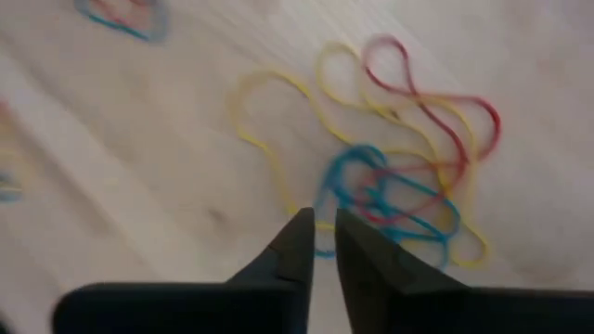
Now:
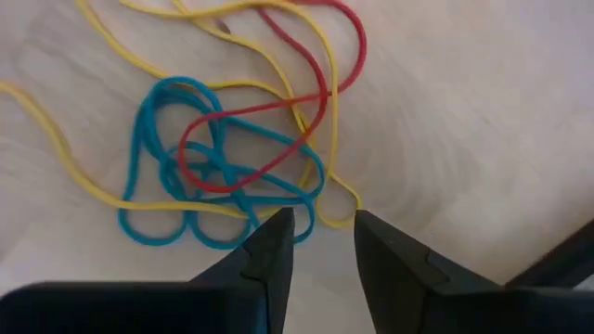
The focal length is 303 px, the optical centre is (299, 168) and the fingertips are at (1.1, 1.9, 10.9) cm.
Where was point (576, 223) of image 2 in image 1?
out of view
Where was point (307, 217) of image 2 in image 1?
[441, 253]
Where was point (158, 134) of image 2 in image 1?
[340, 179]
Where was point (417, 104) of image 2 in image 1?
[545, 174]
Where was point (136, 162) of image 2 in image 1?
[323, 196]
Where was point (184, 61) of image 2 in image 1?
[365, 135]
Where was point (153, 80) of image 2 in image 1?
[342, 144]
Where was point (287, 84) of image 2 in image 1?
[435, 154]
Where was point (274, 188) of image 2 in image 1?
[417, 227]
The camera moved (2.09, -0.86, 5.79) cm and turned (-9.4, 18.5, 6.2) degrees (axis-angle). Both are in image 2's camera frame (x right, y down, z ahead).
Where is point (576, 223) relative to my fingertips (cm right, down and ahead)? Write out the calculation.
In image 1: out of view, so can't triangulate
Depth ≈ 15.0 cm
Right of the camera ≈ 13.9 cm
Down from the camera ≈ 2.8 cm
From the fingertips = (right, down, depth) - fingertips = (13.9, 2.8, 15.0) - (1.1, 1.9, 10.9) = (12.8, 0.9, 4.1) cm
Between the fingers? no
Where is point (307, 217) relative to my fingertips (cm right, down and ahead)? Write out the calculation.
In image 1: (441, 253)
Lens distortion: small
Corrected for the turn = (441, 253) rotated by (9.4, -18.5, -6.2) degrees = (337, 187)
Parallax in x = 337 - 307 = 30 px
Pixels from centre = 337 - 299 = 38 px
Depth = (focal length * move right - pixels from centre * move ahead) / parallax = (303 * 2.09 - 38 * 5.79) / 30 = (633.27 - 220.02) / 30 = 413.25 / 30 = 13.8 cm
Right of the camera = (x - centre x) * depth / focal length = (307 - 299) * 13.8 / 303 = 0.4 cm
Down from the camera = (y - centre y) * depth / focal length = (217 - 168) * 13.8 / 303 = 2.2 cm
From the fingertips = (right, down, depth) - fingertips = (0.4, 2.2, 13.8) - (1.1, 1.9, 10.9) = (-0.7, 0.3, 2.9) cm
Between the fingers? no
